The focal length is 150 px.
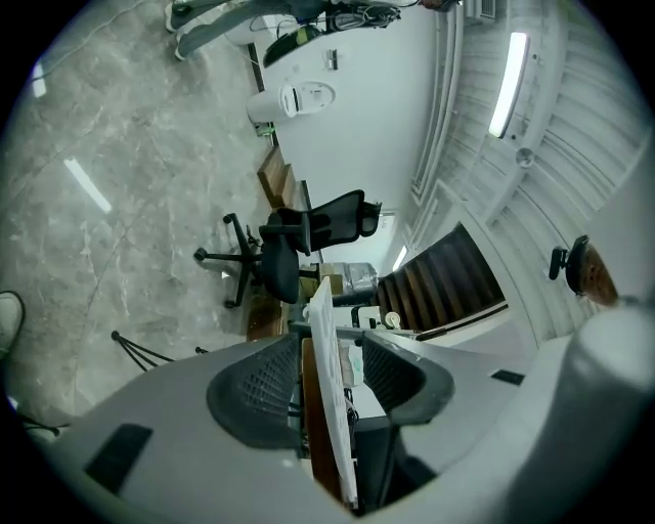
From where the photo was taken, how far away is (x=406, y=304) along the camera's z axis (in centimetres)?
258.8

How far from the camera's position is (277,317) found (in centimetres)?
110.7

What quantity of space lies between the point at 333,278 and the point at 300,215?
1.063 meters

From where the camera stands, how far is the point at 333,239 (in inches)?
50.45

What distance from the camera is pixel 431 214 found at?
2443 mm

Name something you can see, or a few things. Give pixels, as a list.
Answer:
- shelf (325, 409)

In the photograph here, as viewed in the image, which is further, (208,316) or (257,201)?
(257,201)

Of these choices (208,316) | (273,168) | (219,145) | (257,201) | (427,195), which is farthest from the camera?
(427,195)

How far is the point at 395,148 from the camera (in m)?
2.147

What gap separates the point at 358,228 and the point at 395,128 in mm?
2047

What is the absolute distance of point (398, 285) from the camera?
2825 mm

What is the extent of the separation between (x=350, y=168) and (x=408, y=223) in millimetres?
1982

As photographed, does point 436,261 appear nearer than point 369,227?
No

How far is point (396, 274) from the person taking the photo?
2936 millimetres

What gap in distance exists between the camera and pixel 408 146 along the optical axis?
6.907 ft

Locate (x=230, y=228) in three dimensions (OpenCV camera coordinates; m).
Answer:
(-0.738, -0.238, 1.027)

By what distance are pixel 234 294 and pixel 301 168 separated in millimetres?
2277

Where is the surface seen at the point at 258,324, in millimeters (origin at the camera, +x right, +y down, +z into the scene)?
(-553, 501, 1085)
